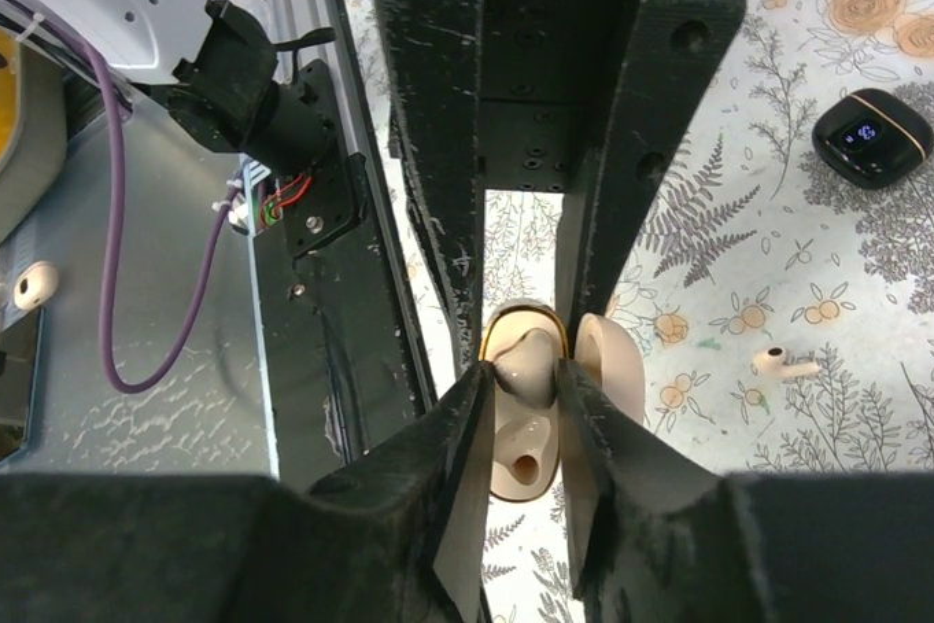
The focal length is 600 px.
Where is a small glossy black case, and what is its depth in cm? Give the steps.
Position in the image: (871, 132)
Endpoints: (838, 103), (908, 173)
Size in the image = sqrt((908 - 838)^2 + (173 - 103)^2) = 99 px
Actual size ≈ 5.1 cm
Depth = focal length * actual size / size in the image = 600 * 5.1 / 99 = 30.9 cm
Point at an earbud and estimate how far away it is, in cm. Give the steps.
Position in the image: (771, 365)
Endpoints: (755, 357), (819, 371)
Size in the image = sqrt((819 - 755)^2 + (371 - 357)^2) = 66 px
Actual size ≈ 3.1 cm
Depth = focal length * actual size / size in the image = 600 * 3.1 / 66 = 28.2 cm
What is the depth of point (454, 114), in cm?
13.1
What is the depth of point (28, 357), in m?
0.63
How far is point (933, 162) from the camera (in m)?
0.30
